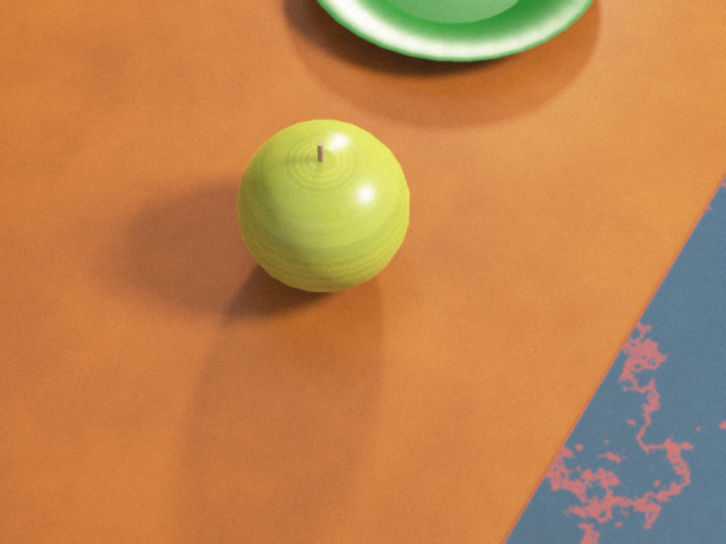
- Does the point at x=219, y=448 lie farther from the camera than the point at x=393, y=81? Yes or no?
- No
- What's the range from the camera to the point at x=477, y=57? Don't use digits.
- Fifty-one centimetres
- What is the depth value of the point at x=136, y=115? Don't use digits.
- Fifty-one centimetres
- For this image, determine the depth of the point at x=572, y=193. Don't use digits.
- Forty-nine centimetres
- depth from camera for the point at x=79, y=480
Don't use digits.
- Forty-two centimetres
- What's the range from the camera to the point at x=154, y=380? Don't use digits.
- Forty-five centimetres
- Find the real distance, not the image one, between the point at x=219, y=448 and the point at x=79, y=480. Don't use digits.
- Five centimetres
